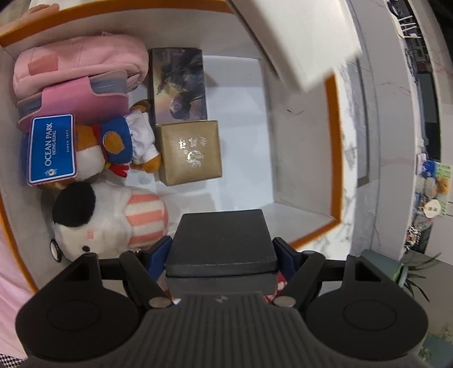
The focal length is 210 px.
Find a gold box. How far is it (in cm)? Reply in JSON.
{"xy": [190, 153], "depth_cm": 21.3}
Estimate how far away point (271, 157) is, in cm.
30.9
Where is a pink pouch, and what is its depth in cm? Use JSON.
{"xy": [79, 68], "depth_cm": 11.7}
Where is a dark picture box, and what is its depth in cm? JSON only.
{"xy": [178, 85], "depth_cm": 20.9}
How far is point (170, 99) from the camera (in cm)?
20.8
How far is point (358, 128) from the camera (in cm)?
105.8
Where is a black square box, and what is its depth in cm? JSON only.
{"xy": [222, 240], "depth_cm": 12.2}
